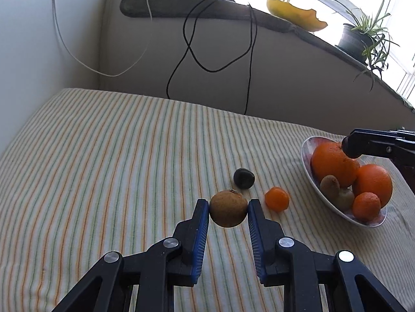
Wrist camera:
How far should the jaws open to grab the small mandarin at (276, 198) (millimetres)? 28
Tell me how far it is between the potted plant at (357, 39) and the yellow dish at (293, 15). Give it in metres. 0.248
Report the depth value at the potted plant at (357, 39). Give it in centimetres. 45.6
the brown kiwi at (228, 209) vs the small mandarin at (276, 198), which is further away small mandarin
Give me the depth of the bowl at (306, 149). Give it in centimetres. 27.4
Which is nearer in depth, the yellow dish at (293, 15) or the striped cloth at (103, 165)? striped cloth
